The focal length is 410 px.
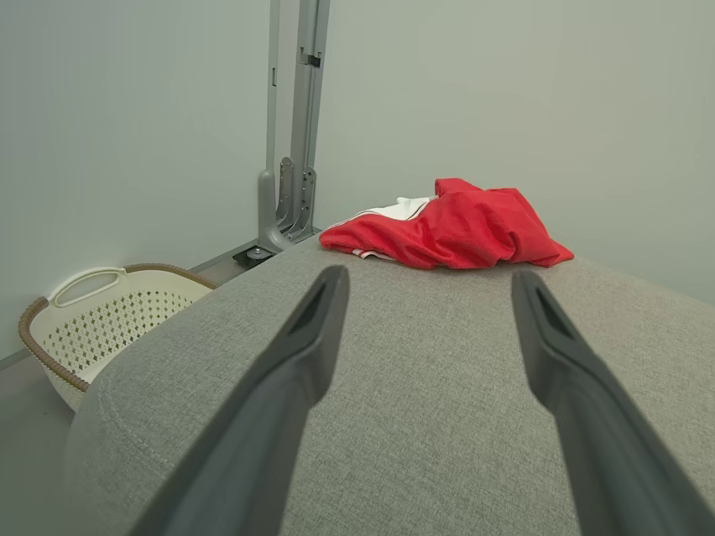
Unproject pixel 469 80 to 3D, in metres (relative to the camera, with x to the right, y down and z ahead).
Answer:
(0.171, -0.288, 0.607)

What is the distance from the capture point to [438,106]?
64.8 cm

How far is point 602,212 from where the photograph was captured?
58.2 centimetres

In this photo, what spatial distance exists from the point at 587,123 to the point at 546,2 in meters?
0.173

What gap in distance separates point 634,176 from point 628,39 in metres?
0.184

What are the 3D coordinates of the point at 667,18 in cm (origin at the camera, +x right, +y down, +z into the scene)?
(39.2, -31.9, 45.7)

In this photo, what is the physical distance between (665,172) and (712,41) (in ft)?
0.560

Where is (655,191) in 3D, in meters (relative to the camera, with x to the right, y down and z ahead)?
(0.429, -0.110, 0.535)

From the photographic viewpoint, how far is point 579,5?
1.639 ft

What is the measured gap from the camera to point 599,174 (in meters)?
0.563

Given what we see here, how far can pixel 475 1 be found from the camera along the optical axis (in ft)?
1.863

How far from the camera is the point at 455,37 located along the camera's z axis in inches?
23.46

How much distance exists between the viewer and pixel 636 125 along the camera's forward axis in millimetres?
517

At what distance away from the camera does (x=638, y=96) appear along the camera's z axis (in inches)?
19.86

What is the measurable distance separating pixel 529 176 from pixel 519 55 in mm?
177

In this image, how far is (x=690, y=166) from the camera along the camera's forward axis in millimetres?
503
